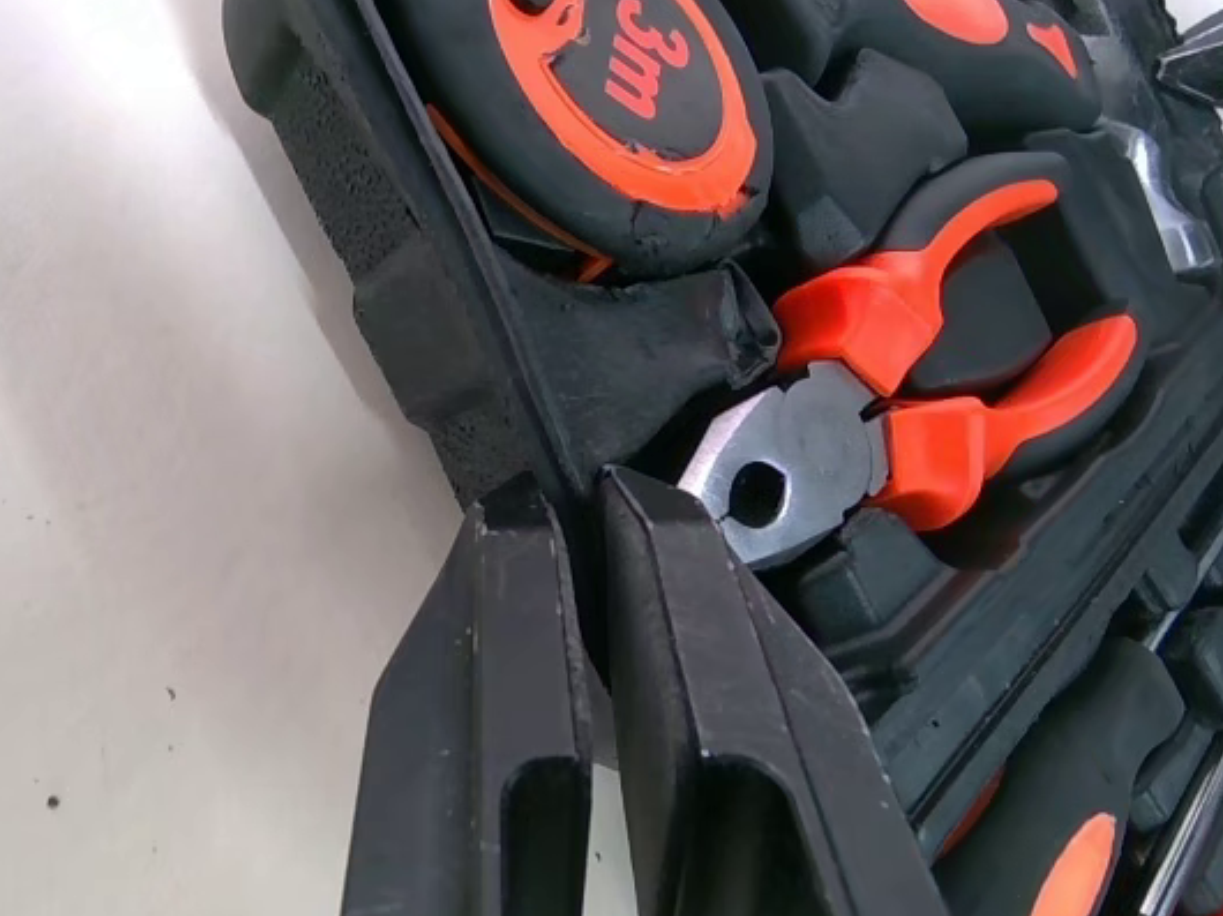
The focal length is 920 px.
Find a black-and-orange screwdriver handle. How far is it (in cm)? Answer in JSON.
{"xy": [1025, 880], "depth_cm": 12.1}
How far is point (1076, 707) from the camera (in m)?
0.14
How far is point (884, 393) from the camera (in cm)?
13.4
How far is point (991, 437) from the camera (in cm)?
14.3
